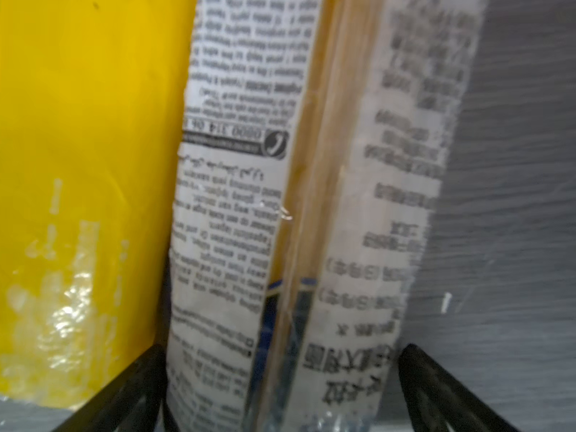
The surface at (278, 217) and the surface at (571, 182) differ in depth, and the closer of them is the surface at (278, 217).
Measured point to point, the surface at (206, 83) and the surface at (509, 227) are 0.116 meters apart.
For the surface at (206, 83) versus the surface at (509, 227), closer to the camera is the surface at (206, 83).
